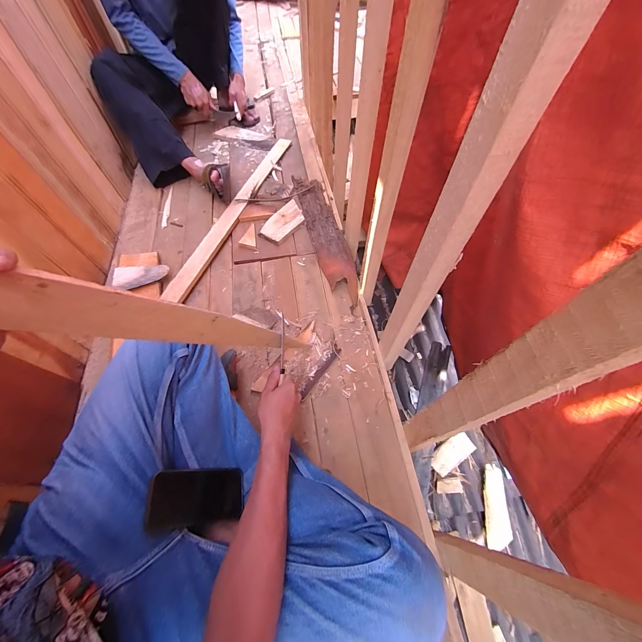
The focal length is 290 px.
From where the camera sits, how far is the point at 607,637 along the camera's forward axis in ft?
0.72

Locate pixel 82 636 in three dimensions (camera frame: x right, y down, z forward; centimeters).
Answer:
(-22.1, 29.1, 26.7)

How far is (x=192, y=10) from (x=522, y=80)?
1.38 metres

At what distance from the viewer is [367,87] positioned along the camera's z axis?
1.879 ft

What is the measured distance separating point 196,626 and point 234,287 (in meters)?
0.68

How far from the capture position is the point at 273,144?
3.796 feet

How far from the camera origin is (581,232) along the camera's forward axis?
0.29m

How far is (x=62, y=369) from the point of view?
64.3 centimetres

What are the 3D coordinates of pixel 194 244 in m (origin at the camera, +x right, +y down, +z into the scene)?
(-0.394, -0.240, 0.893)

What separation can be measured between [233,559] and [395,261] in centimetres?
122.3

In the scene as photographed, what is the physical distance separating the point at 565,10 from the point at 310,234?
0.74m

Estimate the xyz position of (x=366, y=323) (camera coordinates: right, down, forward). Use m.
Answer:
(0.124, 0.005, 0.771)

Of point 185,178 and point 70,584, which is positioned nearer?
point 70,584

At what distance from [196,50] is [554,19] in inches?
55.92

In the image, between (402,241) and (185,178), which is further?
(402,241)

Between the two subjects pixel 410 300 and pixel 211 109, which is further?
pixel 211 109

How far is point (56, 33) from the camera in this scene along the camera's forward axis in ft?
2.54

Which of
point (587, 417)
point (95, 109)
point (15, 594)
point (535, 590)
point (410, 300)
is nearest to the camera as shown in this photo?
point (15, 594)

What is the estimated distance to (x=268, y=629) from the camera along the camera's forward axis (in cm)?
30.5

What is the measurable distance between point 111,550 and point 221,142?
4.347ft

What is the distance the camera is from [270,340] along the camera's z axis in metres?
0.55

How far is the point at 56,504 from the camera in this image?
0.38m

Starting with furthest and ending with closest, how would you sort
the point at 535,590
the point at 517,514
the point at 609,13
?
the point at 517,514
the point at 535,590
the point at 609,13
